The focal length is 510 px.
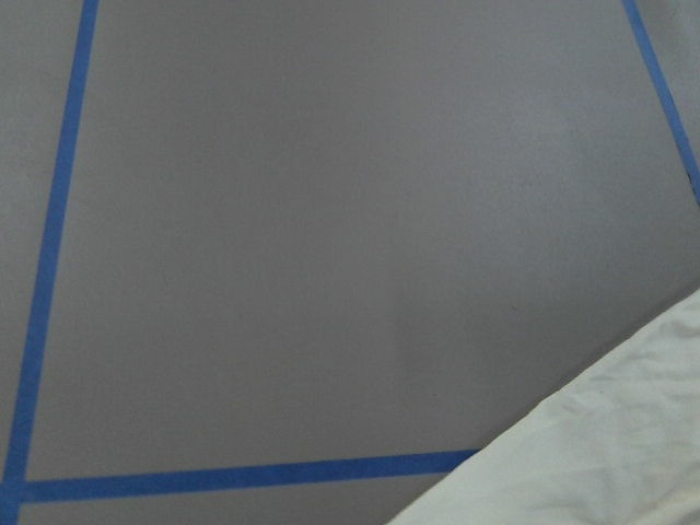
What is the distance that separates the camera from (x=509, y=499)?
0.820ft

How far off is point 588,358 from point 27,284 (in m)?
0.31

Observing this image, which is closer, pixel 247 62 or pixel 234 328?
pixel 234 328

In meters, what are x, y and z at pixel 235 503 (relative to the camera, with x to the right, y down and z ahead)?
(-0.054, 0.113, 0.240)

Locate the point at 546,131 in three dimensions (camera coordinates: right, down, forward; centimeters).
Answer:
(13.1, -8.9, 33.9)

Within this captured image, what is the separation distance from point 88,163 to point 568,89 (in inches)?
12.51

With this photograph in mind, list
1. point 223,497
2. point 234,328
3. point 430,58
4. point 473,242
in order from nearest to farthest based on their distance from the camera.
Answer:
point 223,497
point 234,328
point 473,242
point 430,58

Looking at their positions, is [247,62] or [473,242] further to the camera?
[247,62]

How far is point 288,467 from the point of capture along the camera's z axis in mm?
248

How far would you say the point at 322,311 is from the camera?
0.28 metres

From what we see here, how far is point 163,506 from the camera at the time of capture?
0.778ft

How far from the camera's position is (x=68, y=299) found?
268mm

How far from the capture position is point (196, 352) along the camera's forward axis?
265mm

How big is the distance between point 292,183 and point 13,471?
0.20 meters

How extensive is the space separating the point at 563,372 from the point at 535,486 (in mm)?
63

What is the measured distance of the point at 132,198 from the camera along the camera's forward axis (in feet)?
0.96

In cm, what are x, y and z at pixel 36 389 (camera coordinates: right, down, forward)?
(-15.5, 6.1, 25.0)

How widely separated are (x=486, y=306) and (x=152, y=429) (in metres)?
0.19

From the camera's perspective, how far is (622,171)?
0.33m

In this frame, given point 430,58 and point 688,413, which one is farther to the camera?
point 430,58

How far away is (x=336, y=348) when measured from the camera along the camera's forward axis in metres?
0.27

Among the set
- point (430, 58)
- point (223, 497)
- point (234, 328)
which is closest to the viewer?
point (223, 497)

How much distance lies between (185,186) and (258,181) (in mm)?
43
